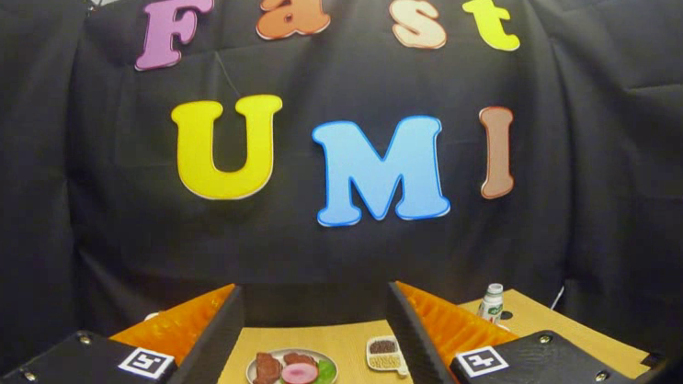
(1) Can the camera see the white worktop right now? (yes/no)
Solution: no
(2) Point to the small white bottle.
Solution: column 491, row 302
(3) Give the pixel coordinates of a small dish.
Solution: column 384, row 354
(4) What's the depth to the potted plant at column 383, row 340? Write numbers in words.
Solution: not in the image
